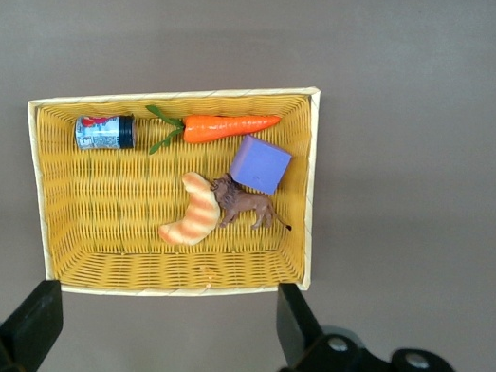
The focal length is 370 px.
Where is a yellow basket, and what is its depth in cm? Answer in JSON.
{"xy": [105, 198], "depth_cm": 57.4}
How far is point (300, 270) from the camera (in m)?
0.53
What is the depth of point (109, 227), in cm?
58.3
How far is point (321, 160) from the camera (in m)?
0.56
